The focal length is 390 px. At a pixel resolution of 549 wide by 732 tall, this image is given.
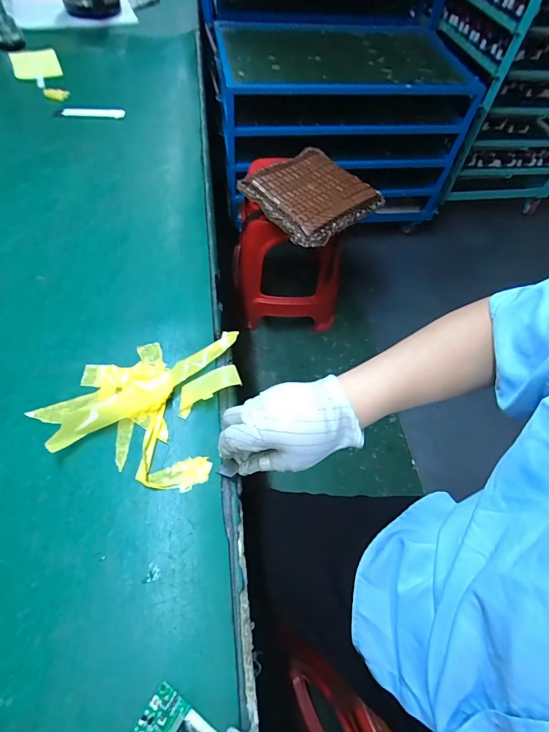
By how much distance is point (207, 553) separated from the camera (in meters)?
0.348

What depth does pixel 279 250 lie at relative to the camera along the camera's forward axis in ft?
4.566

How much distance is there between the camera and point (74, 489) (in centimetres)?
37.4

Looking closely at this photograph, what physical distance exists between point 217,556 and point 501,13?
7.010 feet

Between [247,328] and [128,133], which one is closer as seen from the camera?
[128,133]

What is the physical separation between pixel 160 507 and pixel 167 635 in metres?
0.104

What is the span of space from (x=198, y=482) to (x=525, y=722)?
0.286 metres

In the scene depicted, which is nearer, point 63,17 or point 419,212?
point 63,17

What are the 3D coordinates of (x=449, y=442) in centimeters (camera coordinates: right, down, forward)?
(51.8, 22.7, 113.8)

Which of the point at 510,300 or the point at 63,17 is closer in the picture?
the point at 510,300

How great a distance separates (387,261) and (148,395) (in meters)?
1.526

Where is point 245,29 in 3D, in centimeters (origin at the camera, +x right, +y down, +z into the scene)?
(-11.7, -133.8, 153.4)

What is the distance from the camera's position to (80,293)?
20.16 inches

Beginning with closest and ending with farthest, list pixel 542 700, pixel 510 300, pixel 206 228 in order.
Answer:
1. pixel 542 700
2. pixel 510 300
3. pixel 206 228

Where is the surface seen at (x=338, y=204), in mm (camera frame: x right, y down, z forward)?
(177, -447, 1067)

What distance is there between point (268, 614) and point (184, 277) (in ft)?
1.574

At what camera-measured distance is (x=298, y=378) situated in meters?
1.320

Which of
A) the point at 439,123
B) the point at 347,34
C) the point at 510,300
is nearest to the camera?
the point at 510,300

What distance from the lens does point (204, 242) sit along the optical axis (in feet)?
1.882

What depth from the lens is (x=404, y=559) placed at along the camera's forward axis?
42.0 cm

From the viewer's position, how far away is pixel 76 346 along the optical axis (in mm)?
466

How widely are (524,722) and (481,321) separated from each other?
29.3 centimetres

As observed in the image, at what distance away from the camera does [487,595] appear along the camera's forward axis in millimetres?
244
